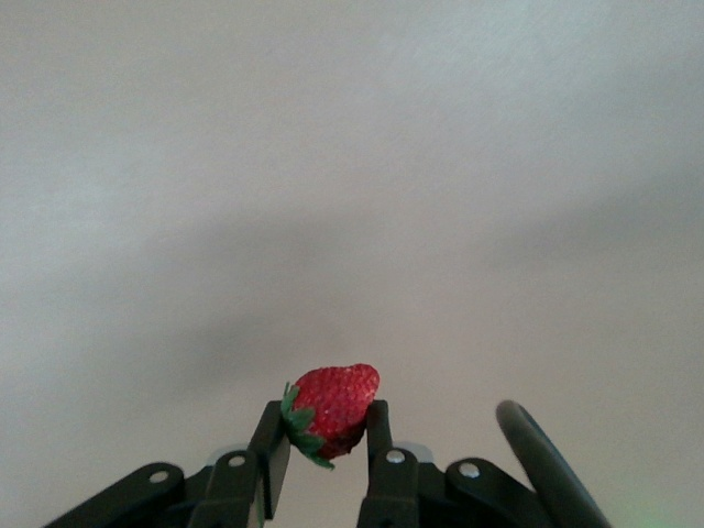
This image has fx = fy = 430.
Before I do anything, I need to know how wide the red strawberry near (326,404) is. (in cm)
Looks like 3.0 centimetres.
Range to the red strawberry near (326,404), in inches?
Roughly 5.6 inches from the viewpoint.
